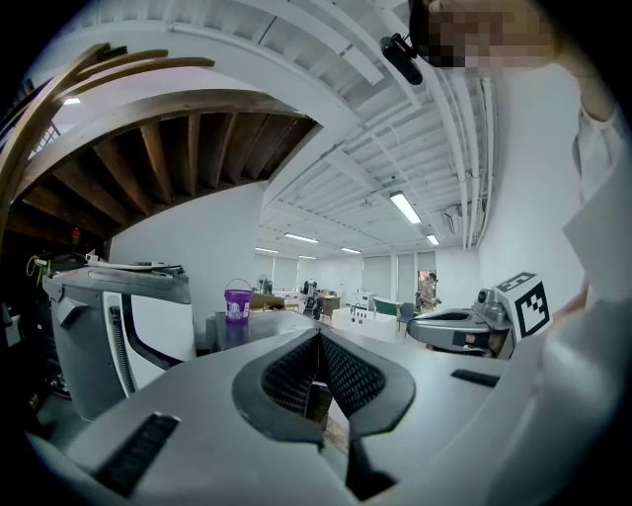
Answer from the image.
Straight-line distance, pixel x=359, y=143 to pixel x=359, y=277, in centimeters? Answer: 514.1 centimeters
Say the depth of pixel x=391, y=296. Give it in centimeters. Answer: 519.4 centimeters
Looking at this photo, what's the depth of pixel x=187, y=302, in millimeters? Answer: 542 millimeters
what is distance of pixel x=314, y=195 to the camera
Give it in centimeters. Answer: 262.7 centimeters
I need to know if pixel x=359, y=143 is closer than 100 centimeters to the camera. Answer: no
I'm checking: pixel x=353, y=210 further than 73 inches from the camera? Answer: yes
